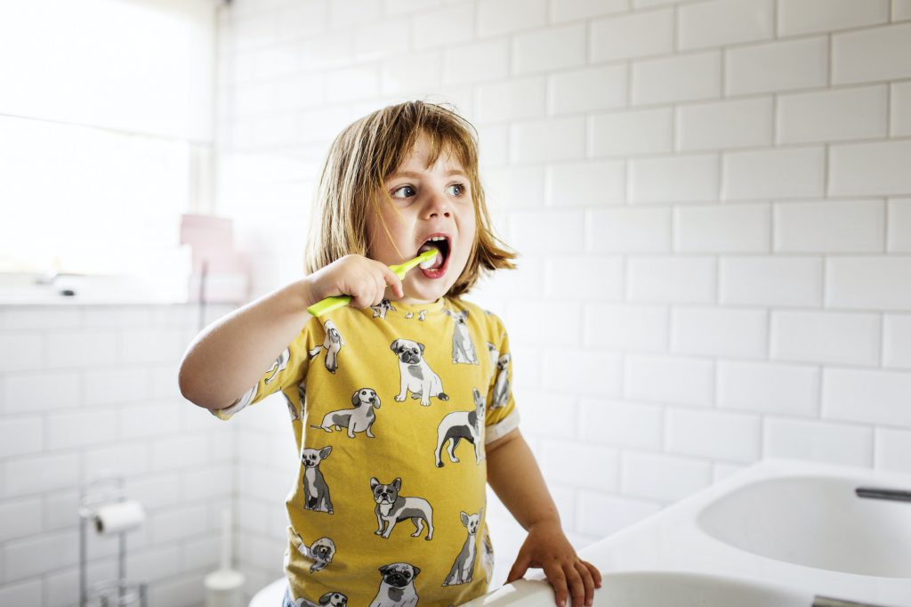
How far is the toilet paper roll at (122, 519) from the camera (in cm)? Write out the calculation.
Edge pixels: (94, 522), (144, 510)
Real size ≈ 12.2 cm
Apparent size = sqrt((144 - 94)^2 + (522 - 510)^2) = 51 px
Focal length ≈ 760 px
Depth = focal length * real size / apparent size = 760 * 12.2 / 51 = 181.8 cm
